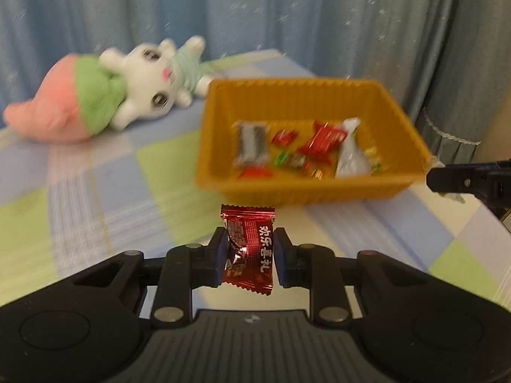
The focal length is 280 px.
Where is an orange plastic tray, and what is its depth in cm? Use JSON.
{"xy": [291, 104], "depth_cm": 42.3}
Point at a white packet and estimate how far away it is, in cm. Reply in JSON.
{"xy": [352, 163], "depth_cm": 34.5}
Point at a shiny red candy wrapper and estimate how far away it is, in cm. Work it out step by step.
Position in the image: (249, 226)
Endpoints: (245, 288), (248, 207)
Size in pixels = √((248 - 245)² + (288 - 207)²) = 81 px
Actual size ≈ 4.7 cm
Distance = focal length × actual size / size in pixels = 280 × 4.7 / 81 = 16.2 cm
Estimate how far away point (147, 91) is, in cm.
40.1
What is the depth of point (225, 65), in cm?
59.6
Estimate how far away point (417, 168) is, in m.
0.303
